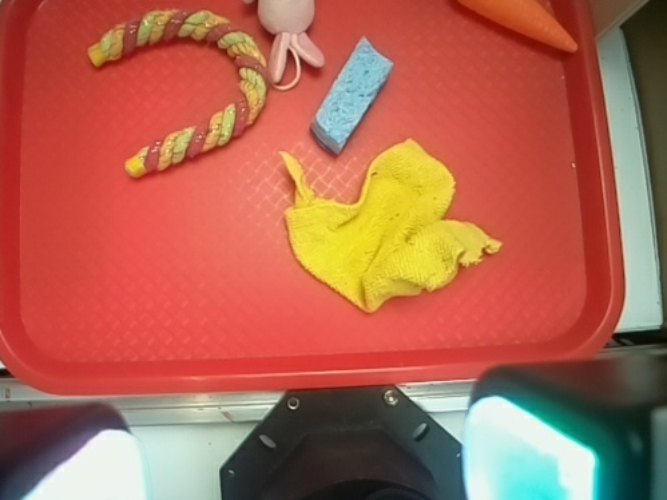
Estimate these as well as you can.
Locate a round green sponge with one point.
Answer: I can't answer that: there isn't a round green sponge in the photo.
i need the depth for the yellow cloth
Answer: About 28.0 centimetres.
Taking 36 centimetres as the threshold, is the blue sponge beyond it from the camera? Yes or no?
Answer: No
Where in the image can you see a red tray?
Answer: 171,336
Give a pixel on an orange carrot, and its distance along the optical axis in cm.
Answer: 513,4, 29.2 centimetres
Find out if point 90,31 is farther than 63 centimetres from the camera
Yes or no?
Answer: No
